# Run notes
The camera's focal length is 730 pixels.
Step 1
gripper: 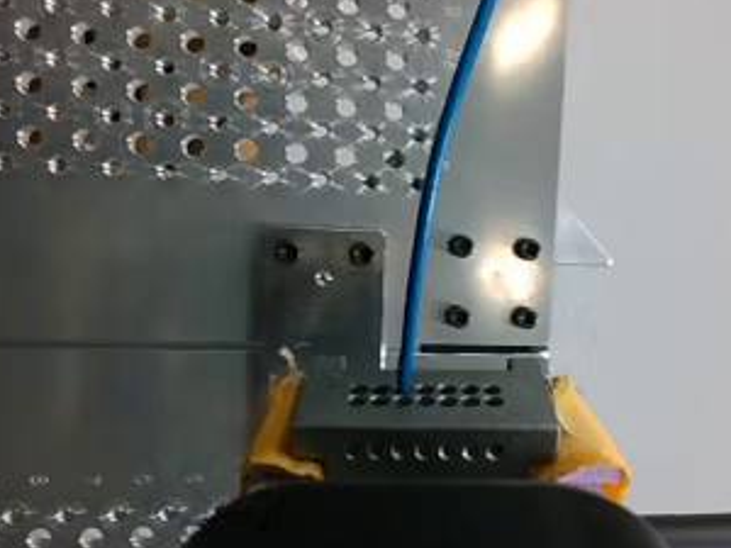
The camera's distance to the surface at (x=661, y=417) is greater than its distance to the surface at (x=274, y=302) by 57 millimetres.
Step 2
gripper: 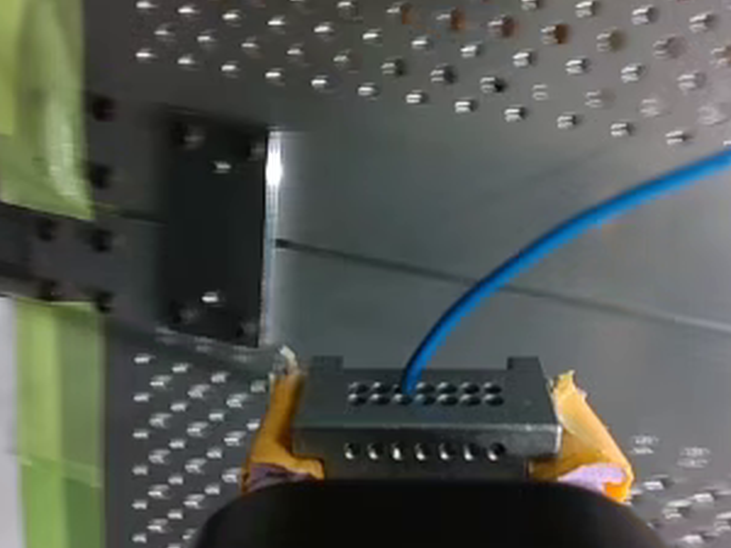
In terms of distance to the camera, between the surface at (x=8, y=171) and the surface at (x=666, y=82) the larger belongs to the surface at (x=8, y=171).
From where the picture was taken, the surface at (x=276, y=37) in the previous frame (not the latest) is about 299 millimetres away.
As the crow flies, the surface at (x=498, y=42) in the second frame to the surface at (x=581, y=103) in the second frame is 39 millimetres.
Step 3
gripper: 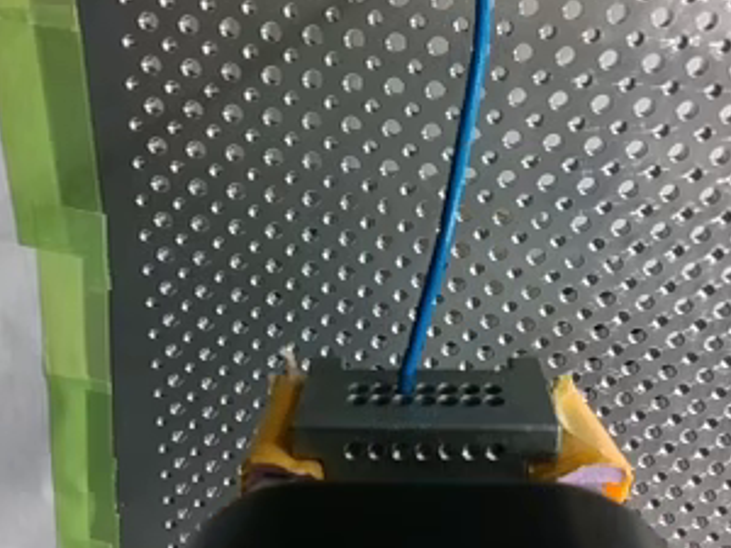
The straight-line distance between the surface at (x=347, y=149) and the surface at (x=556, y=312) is 141 millimetres.
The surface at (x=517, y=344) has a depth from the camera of 402 millimetres.
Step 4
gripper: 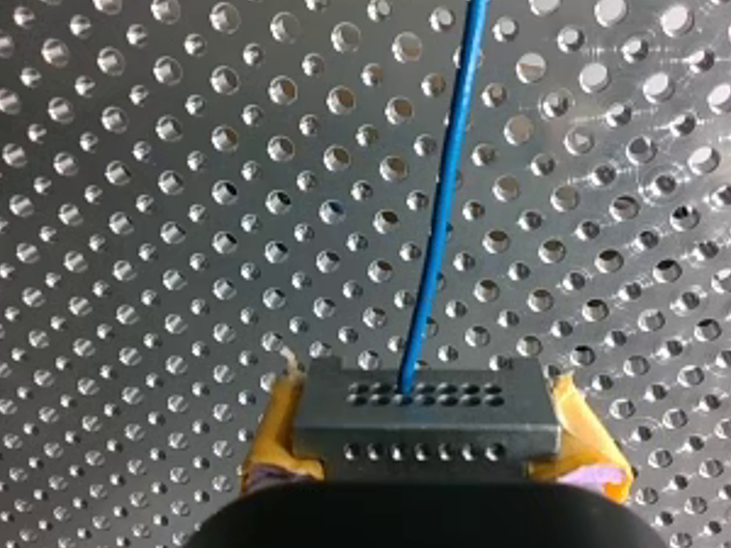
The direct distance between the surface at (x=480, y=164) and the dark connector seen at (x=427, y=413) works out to 151 millimetres.
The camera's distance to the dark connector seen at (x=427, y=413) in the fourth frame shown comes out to 113 millimetres.
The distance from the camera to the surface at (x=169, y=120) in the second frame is 327 millimetres.
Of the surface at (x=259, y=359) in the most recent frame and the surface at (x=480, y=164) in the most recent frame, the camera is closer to the surface at (x=480, y=164) in the most recent frame.
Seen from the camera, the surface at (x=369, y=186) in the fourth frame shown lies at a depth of 262 millimetres.
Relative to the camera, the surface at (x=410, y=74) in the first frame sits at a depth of 304 millimetres.
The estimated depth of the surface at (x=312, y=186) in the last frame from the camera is 265 millimetres.
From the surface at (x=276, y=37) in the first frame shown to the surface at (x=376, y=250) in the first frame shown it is 93 millimetres.
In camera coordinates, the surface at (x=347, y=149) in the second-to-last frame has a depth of 374 millimetres.
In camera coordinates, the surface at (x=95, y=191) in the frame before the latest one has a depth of 404 millimetres.
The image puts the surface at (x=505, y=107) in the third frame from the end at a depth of 282 millimetres.
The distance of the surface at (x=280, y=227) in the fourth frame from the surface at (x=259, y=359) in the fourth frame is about 60 millimetres.
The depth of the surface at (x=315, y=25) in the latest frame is 240 millimetres.
